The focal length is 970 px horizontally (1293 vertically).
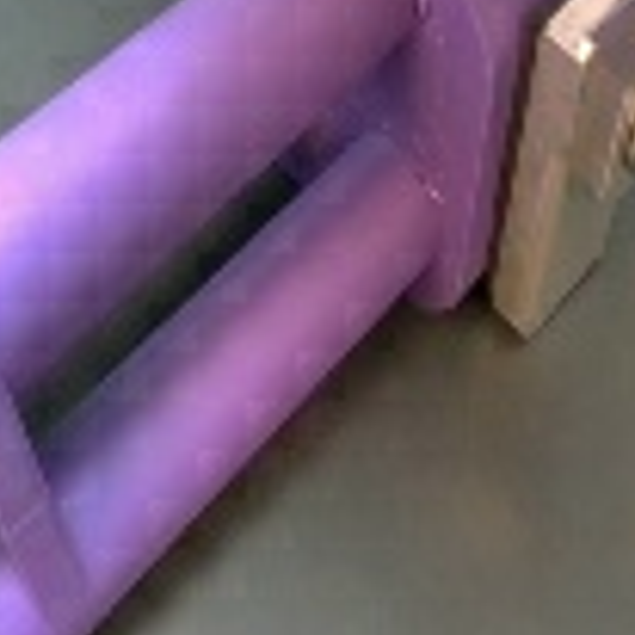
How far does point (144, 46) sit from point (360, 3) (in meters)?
0.03

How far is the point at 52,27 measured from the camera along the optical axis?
0.16m

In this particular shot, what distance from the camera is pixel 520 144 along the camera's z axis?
11.9 cm

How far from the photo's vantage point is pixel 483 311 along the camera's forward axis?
0.14 metres

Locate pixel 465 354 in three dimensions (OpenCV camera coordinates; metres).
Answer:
(0.021, 0.004, 0.135)

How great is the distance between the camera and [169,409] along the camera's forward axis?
11.1 centimetres

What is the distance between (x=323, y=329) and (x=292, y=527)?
1.9cm

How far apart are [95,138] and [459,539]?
0.06 m

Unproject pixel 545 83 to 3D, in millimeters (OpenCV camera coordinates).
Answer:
(26, -20, 110)

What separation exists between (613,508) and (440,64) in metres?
0.05

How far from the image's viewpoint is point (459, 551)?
0.12m

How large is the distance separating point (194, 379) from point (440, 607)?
36mm

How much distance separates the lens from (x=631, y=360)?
135mm

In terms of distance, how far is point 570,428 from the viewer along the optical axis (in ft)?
0.42

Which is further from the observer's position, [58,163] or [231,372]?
[231,372]

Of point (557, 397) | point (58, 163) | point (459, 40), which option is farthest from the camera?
point (557, 397)

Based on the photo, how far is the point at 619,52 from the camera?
107 mm

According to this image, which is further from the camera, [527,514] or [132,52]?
[527,514]

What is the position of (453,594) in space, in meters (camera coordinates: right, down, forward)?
(0.016, 0.025, 0.117)

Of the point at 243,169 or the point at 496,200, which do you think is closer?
the point at 243,169

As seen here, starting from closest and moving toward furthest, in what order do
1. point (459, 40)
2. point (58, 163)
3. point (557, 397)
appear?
point (58, 163) < point (459, 40) < point (557, 397)

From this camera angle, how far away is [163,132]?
9.6cm
